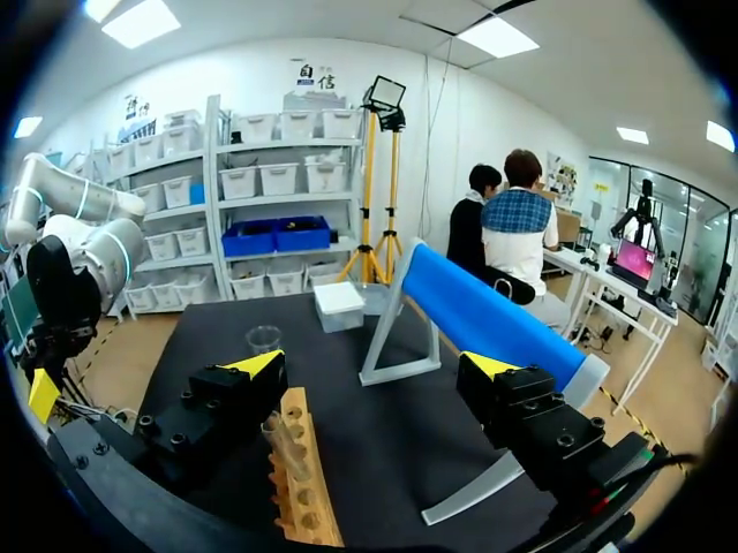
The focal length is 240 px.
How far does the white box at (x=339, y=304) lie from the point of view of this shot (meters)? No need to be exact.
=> 0.56
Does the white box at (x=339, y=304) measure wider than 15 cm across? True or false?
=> False.
